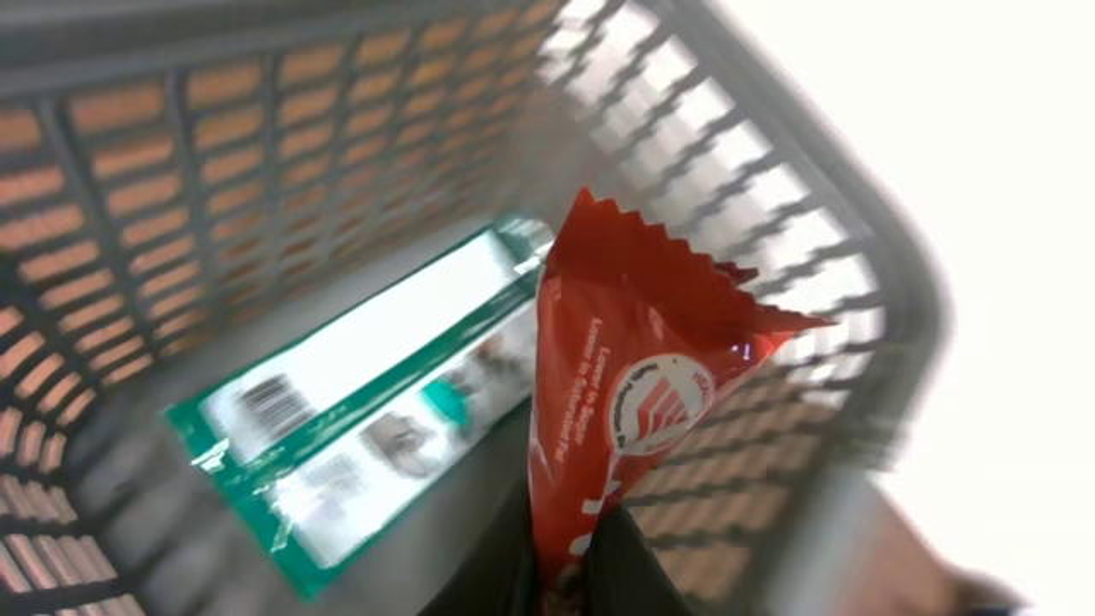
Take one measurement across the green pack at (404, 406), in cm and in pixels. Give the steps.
True size ~ 13.6 cm
Edge pixels: (349, 309), (442, 473)
Size in pixels = sqrt((442 - 349)**2 + (473 - 309)**2) = 189 px
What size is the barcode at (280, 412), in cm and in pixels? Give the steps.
True size ~ 3.7 cm
Edge pixels: (261, 383), (292, 430)
Size in pixels = sqrt((292 - 261)**2 + (430 - 383)**2) = 56 px
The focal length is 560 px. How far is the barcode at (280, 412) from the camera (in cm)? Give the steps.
Depth = focal length * true size / size in pixels = 560 * 3.7 / 56 = 37.0 cm
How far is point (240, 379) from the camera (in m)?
0.35
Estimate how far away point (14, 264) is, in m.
0.21
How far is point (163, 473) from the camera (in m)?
0.32
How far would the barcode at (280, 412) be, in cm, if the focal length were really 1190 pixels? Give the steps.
Depth = focal length * true size / size in pixels = 1190 * 3.7 / 56 = 78.6 cm
